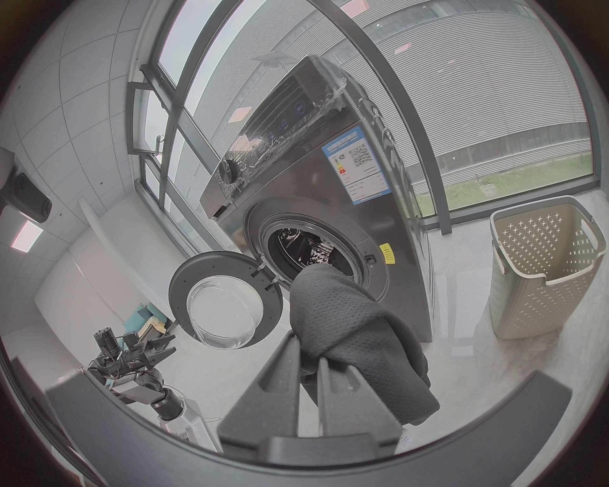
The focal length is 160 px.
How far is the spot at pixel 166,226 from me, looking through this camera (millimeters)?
roughly 3100 millimeters
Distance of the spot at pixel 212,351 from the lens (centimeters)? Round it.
roughly 116 centimeters
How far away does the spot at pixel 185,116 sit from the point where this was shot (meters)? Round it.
roughly 1.14 meters
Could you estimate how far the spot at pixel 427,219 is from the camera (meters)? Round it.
roughly 0.91 meters
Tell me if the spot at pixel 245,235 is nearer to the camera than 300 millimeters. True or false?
false
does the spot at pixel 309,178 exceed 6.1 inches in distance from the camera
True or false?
true
